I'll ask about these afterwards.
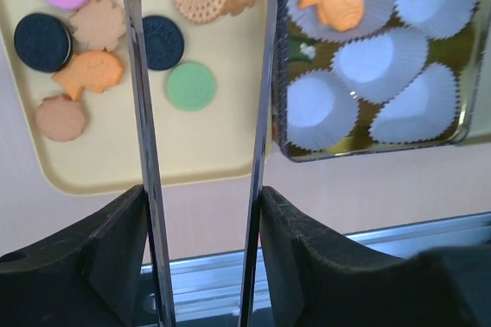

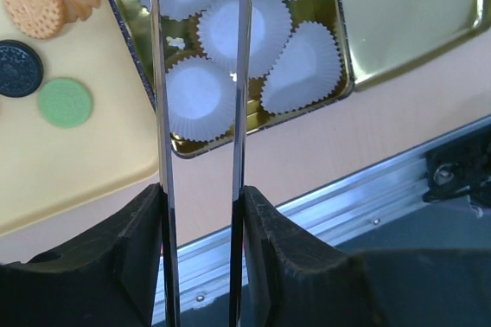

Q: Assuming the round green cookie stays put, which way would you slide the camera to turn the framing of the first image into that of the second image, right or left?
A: right
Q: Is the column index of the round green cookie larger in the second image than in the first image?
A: no
